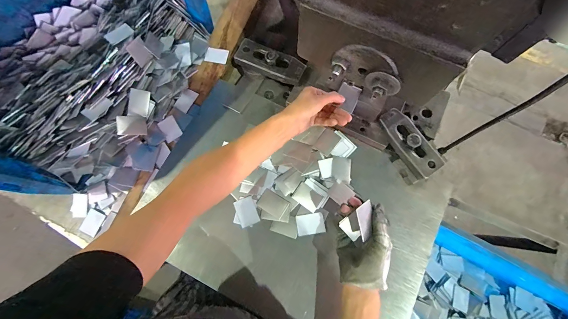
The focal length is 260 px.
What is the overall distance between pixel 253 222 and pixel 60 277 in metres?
0.27

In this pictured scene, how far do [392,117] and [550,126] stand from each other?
159.9 centimetres

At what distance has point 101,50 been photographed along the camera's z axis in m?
0.50

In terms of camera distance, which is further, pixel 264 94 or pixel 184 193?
pixel 264 94

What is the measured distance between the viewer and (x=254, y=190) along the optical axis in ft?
1.51

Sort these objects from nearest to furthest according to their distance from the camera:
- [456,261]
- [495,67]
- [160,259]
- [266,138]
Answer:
[160,259]
[266,138]
[456,261]
[495,67]

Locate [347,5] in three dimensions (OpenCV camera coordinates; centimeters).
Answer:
(5.9, -14.3, 23.9)

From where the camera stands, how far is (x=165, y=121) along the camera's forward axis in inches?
20.25

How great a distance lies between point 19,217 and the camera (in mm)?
1275

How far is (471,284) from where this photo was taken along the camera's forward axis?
1.936 ft

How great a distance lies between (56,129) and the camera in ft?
1.50

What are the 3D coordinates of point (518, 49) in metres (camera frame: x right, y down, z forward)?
(0.268, -0.126, 0.295)

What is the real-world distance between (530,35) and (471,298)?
0.54m

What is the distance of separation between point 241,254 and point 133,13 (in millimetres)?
508

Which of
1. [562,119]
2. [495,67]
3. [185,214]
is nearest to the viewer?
[185,214]

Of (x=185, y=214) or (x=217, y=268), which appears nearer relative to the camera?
(x=185, y=214)

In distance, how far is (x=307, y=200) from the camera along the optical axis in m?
0.46

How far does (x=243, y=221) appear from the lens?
0.45 metres

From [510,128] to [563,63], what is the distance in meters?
0.42

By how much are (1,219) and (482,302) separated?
1.94 meters

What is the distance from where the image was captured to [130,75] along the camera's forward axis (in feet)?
1.62

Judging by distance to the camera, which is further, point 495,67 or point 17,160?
point 495,67

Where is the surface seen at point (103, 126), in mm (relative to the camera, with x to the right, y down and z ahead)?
(-334, -62, 479)
